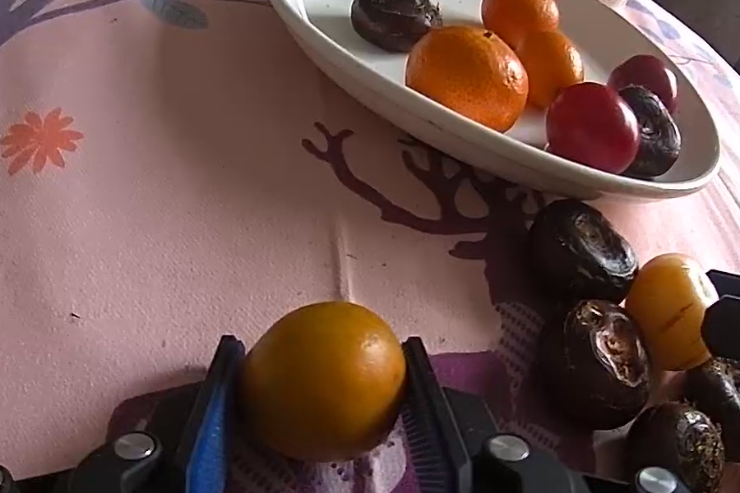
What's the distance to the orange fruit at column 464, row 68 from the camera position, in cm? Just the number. 16.2
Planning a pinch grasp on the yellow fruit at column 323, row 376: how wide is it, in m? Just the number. 0.033
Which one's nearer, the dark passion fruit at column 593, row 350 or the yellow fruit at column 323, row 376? yellow fruit
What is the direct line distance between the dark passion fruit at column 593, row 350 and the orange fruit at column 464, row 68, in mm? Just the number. 100
